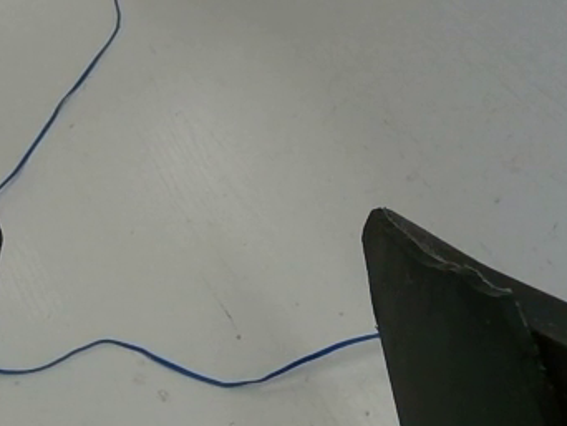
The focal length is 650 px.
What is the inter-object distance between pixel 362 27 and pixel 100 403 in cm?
28.6

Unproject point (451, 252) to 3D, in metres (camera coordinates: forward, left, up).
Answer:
(0.119, -0.029, -0.007)

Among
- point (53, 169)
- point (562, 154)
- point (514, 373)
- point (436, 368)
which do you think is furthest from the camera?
point (53, 169)

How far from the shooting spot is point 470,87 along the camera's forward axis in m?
0.406

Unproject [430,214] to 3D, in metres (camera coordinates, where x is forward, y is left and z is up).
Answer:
(0.369, -0.079, 0.000)

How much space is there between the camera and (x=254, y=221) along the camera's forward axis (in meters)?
0.376

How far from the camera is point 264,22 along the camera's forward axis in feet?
1.465

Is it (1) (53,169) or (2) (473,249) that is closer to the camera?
(2) (473,249)

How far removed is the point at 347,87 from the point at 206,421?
0.713ft

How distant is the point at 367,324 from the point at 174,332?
0.100 meters

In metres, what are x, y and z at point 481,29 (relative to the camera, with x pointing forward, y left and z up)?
(0.426, -0.127, 0.119)

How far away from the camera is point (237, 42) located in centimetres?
44.1

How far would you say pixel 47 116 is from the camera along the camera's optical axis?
1.396 ft

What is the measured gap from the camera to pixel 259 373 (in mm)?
336

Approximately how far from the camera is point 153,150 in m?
0.405

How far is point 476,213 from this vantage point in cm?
36.8

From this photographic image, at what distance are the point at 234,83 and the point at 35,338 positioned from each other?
200 mm

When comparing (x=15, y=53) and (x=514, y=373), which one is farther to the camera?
(x=15, y=53)

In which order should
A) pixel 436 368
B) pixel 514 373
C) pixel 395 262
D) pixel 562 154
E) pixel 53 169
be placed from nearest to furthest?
pixel 514 373 < pixel 436 368 < pixel 395 262 < pixel 562 154 < pixel 53 169

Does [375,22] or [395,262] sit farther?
[375,22]

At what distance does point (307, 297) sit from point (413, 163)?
10.2 cm

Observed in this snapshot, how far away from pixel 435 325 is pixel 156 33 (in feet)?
1.274

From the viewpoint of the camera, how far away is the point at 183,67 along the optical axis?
43.5cm
